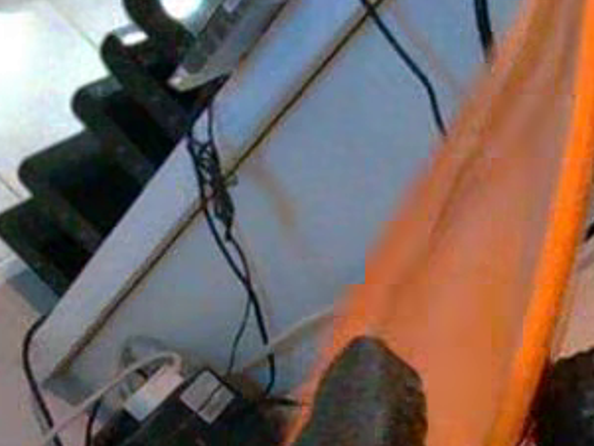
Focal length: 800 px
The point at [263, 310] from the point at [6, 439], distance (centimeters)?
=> 31
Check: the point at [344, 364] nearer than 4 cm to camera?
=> no
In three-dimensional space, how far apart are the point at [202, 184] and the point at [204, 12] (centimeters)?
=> 13
